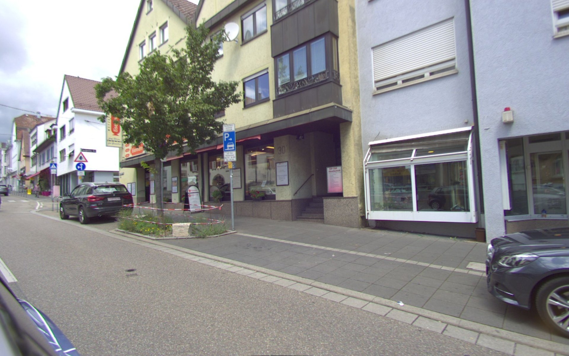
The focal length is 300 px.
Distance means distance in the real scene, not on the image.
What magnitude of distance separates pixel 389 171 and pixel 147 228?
7.49 metres

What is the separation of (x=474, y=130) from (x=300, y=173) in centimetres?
580

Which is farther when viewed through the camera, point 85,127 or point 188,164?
point 85,127

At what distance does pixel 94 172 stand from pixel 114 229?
2362 cm

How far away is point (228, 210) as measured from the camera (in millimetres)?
13327

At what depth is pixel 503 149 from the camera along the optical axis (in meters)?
6.93

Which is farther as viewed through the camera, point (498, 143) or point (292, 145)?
point (292, 145)

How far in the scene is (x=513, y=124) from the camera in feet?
21.6

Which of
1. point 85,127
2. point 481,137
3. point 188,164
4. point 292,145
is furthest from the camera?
point 85,127

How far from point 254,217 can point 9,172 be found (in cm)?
8335

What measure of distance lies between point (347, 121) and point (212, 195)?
7.61m

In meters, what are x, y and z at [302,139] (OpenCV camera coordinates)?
(0.85, -1.39, 11.41)

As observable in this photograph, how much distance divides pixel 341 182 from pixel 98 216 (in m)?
9.54

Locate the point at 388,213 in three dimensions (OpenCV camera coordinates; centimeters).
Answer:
(311, 101, 847)

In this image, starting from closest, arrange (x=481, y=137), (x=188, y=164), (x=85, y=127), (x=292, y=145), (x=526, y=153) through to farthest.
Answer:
(x=481, y=137), (x=526, y=153), (x=292, y=145), (x=188, y=164), (x=85, y=127)

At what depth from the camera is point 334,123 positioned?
936 cm

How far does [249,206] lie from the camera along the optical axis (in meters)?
12.4

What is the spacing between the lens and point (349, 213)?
9.25 meters

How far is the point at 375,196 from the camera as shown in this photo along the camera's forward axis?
917cm

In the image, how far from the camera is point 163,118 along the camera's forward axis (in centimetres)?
831

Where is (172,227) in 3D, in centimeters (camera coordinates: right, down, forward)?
(-347, 159, 953)

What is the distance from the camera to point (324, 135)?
1262 cm

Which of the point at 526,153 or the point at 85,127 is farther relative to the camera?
the point at 85,127
